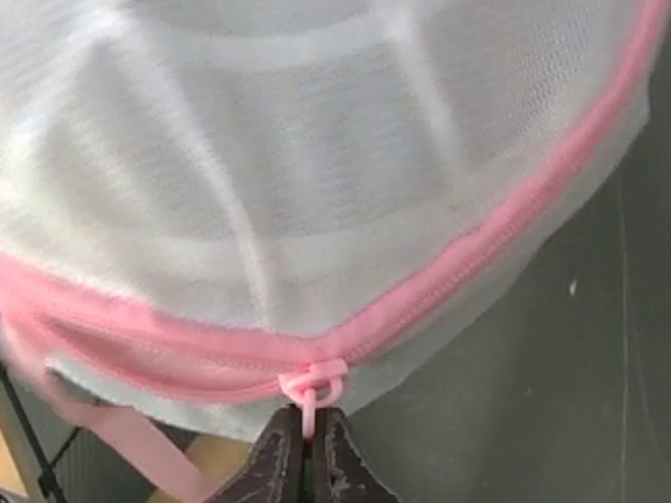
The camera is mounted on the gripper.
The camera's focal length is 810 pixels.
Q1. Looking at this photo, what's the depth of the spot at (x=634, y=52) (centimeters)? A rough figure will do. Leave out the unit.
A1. 14

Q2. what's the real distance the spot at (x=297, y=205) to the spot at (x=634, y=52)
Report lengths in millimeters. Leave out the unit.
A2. 63

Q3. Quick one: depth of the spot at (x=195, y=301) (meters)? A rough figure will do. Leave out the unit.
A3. 0.12

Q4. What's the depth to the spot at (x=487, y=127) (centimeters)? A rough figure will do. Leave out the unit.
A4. 13

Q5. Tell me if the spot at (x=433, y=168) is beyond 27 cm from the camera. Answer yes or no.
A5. no

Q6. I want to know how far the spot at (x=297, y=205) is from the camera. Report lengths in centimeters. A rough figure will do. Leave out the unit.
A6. 12

